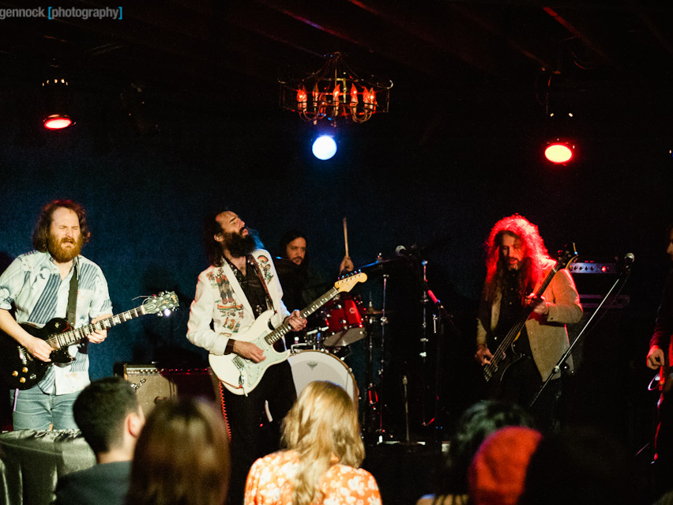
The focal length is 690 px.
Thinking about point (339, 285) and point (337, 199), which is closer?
point (339, 285)

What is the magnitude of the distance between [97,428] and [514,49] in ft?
17.0

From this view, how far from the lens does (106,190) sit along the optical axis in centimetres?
659

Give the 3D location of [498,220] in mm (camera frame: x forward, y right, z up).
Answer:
(7693, 1807, 360)

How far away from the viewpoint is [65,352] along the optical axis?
4530 mm

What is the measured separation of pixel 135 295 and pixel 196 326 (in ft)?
5.11

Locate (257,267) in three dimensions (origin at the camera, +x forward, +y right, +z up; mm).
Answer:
(5731, -649, -124)

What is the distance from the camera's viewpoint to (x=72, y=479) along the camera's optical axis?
2.12 metres

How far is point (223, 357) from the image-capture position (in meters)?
5.45

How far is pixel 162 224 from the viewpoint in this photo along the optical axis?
7.03 m

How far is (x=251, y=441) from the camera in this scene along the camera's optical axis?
5251 mm

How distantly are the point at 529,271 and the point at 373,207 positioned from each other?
2559 mm

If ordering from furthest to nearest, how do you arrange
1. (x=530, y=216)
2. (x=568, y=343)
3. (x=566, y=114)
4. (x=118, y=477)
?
(x=530, y=216), (x=566, y=114), (x=568, y=343), (x=118, y=477)

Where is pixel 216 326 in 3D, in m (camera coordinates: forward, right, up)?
(5.60, -0.96, -0.60)

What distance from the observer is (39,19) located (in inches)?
209

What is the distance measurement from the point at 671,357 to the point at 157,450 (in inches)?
155

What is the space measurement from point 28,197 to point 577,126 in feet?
17.5

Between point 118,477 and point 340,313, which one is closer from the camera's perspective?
point 118,477

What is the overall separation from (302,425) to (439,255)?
5412mm

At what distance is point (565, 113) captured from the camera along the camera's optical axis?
6.42 metres

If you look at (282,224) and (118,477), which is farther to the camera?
(282,224)

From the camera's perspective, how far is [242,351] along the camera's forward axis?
5377mm

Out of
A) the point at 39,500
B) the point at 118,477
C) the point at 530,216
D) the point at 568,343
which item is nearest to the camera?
the point at 118,477
